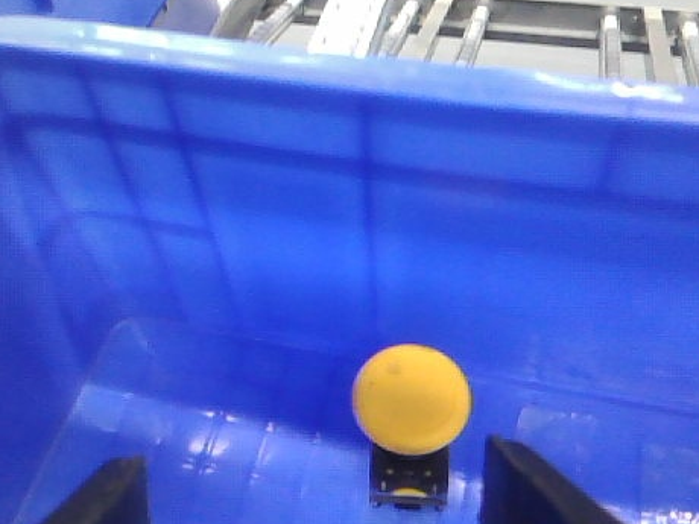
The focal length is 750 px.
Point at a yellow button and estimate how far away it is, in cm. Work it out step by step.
Pixel: (411, 394)
Edge pixels: (370, 358), (452, 440)
Span in pixels = sqrt((452 - 370)^2 + (440 - 358)^2) = 116 px
Real span: about 3.8 cm
Distance = focal length * real span / span in pixels = 750 * 3.8 / 116 = 24.6 cm
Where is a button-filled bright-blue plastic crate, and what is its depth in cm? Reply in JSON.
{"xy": [107, 242], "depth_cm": 31.5}
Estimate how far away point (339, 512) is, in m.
0.304
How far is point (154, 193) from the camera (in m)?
0.279
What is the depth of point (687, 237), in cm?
22.4
